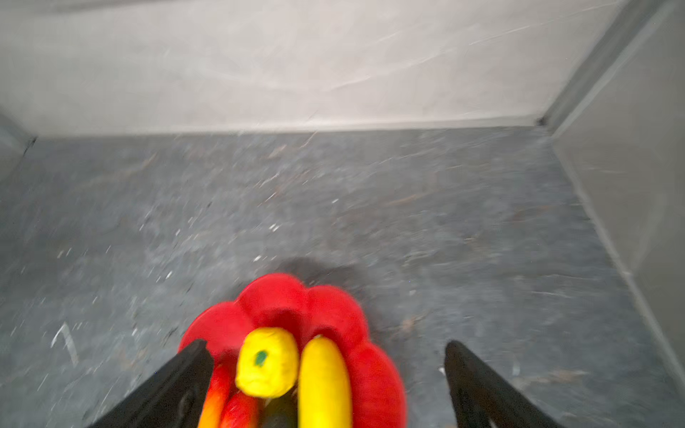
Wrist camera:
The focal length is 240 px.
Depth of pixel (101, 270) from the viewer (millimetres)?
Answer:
373
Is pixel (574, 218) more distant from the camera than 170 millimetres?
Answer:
Yep.
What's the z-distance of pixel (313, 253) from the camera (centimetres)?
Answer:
35.9
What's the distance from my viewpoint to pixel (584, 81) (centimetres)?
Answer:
37.8
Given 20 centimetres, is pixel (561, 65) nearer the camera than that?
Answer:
Nope.
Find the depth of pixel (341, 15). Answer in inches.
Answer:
14.2
